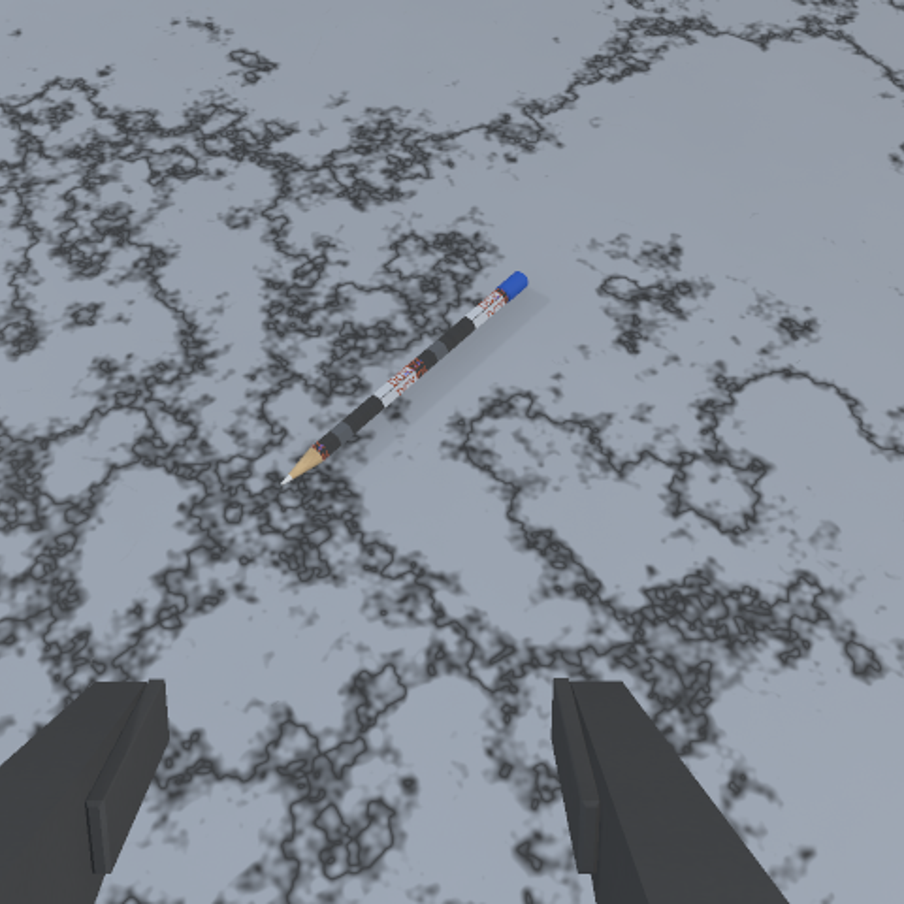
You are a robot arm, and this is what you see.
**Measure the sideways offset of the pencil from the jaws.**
Right 0.2 centimeters

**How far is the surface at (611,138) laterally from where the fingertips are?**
Right 8.9 centimeters

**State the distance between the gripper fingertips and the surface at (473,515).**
Roughly 20.9 centimeters

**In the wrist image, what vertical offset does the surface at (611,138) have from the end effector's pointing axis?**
Up 7.4 centimeters

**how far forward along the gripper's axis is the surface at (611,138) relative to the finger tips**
Roughly 36.7 centimeters

